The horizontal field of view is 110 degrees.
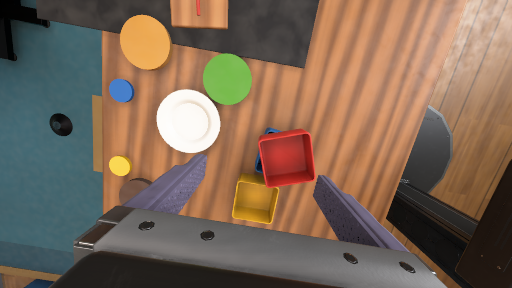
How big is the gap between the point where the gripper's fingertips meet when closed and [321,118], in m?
0.269

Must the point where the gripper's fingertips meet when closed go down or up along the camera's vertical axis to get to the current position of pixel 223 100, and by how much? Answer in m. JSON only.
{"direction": "up", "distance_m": 0.123}

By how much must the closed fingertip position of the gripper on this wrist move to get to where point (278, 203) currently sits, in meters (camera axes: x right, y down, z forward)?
(0.049, 0.112, 0.260)

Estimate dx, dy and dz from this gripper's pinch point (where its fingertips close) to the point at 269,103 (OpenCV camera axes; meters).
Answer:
(0.024, -0.119, 0.210)

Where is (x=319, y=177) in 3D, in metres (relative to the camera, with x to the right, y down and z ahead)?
(0.062, 0.033, 0.178)

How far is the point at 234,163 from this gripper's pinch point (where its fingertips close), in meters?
0.247

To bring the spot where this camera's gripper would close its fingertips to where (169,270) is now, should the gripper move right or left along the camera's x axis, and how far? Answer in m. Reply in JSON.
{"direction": "left", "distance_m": 0.028}

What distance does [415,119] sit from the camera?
1.294 ft

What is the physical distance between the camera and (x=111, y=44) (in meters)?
0.372

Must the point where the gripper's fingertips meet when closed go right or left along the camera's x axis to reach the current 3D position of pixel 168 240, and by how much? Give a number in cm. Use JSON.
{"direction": "left", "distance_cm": 3.3}

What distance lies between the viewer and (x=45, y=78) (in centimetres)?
107.9

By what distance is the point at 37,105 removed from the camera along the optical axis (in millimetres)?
1115

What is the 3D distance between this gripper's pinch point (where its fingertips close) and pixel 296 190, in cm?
28.0

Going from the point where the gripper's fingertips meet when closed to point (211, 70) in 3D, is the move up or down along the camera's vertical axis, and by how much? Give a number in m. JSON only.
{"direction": "up", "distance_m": 0.181}

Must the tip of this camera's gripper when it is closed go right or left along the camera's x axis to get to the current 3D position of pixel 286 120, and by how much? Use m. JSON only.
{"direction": "right", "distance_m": 0.062}

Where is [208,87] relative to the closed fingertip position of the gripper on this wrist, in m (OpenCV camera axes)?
(-0.103, -0.149, 0.195)

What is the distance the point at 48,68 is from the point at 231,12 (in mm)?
1379

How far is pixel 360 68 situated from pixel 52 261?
7.441 feet

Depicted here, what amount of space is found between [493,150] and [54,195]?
2.891m

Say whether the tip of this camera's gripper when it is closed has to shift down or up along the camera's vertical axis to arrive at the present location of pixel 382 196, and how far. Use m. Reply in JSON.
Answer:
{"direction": "down", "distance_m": 0.093}
